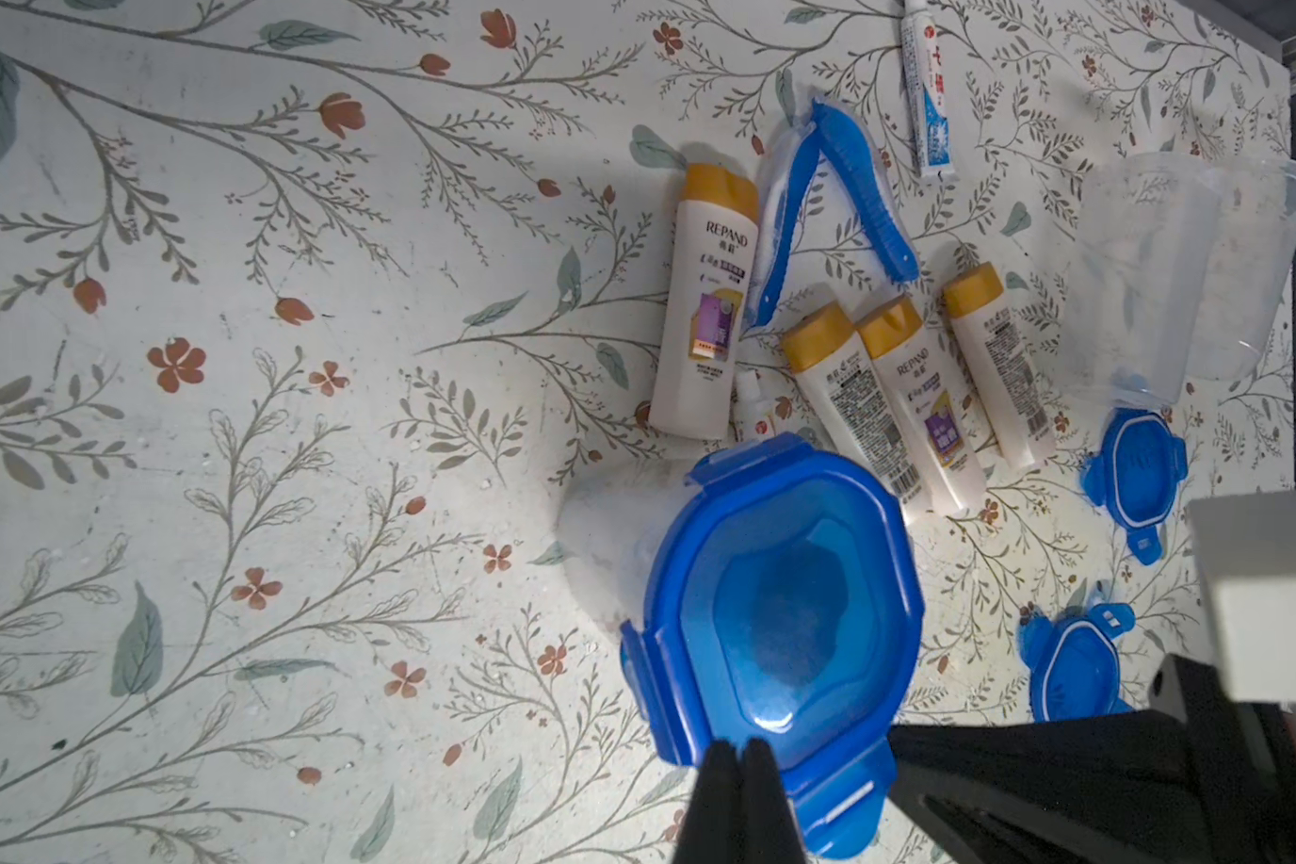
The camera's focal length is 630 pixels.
The real-world length of the cream bottle at pixel 717,213 comes to approximately 118mm.
To fit around the cream bottle at pixel 717,213, the fingers should spread 34mm.
Between the cream bottle at pixel 717,213 and the blue lid at pixel 729,629, the one closer to the camera is the blue lid.
